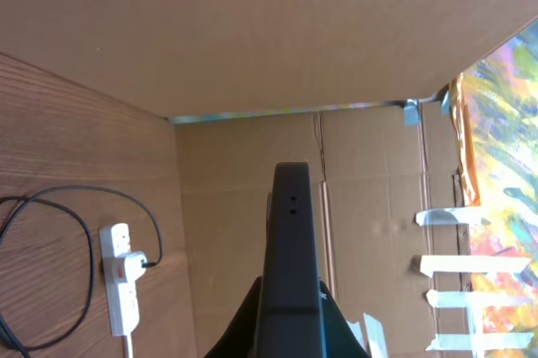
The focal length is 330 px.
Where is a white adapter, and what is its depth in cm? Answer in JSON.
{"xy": [123, 262], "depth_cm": 57.3}
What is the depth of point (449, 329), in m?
0.978
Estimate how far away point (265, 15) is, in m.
0.391
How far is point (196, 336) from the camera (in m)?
0.998
